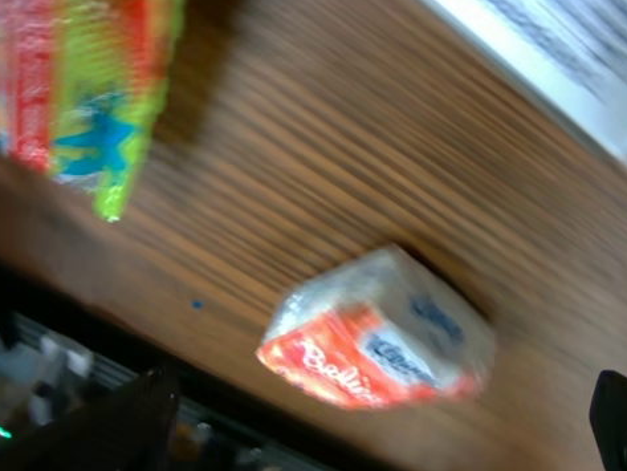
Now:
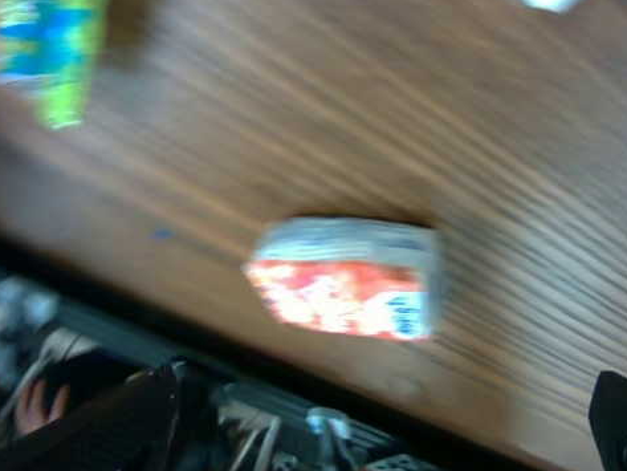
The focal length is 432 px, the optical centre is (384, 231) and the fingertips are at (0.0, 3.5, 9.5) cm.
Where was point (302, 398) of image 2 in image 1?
[329, 467]
